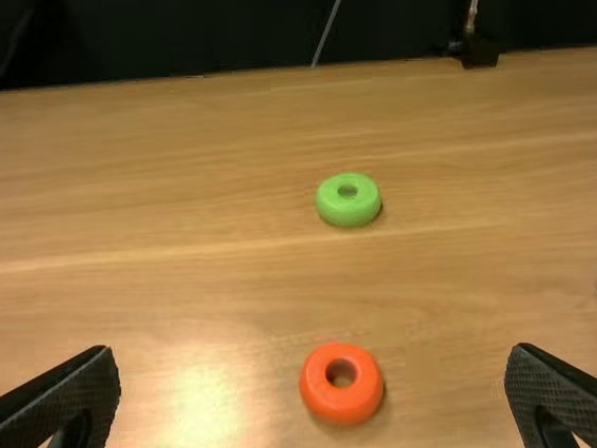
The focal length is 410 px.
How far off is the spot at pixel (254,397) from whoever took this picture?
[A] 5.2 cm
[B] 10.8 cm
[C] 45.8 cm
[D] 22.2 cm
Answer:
[D]
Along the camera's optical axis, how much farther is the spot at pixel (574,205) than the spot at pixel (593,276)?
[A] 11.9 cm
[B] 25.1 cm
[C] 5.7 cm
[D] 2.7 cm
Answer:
[C]
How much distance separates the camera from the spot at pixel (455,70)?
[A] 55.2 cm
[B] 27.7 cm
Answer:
[A]
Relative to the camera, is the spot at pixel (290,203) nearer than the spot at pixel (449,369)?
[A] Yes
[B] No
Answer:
[B]
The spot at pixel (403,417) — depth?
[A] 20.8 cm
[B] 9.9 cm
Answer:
[A]
